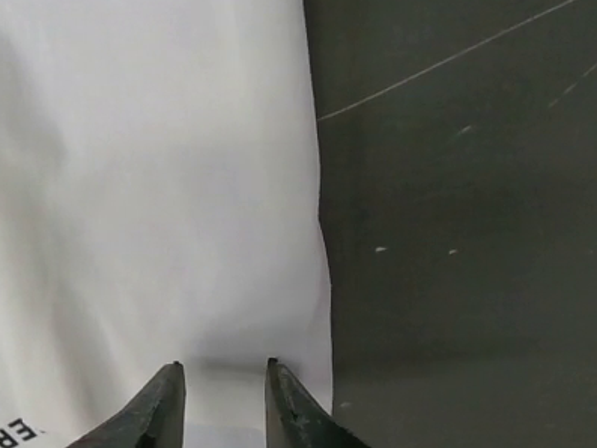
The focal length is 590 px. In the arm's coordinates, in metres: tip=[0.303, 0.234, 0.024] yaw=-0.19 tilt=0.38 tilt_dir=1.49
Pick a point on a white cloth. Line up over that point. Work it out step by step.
White cloth: at (39, 170)
Spot straight below the gripper: (225, 358)
Gap right in the picture ≈ -0.042 m
Gap up in the picture ≈ 0.050 m
Picture right, in the arm's axes = (cos(yaw), sin(yaw)) = (cos(-0.19), sin(-0.19)) = (0.982, -0.189)
Picture up, in the arm's axes = (-sin(yaw), cos(yaw)) = (0.189, 0.982)
Move = gap right × picture right + gap up × picture up = -0.042 × (0.982, -0.189) + 0.050 × (0.189, 0.982) = (-0.032, 0.057) m
New position = tip + move = (0.303, 0.234) + (-0.032, 0.057) = (0.271, 0.291) m
Distance to move = √((-0.032)² + 0.057²) = 0.065 m
Lined up to begin with (within 0.02 m)? 0.065 ≥ 0.02, so no
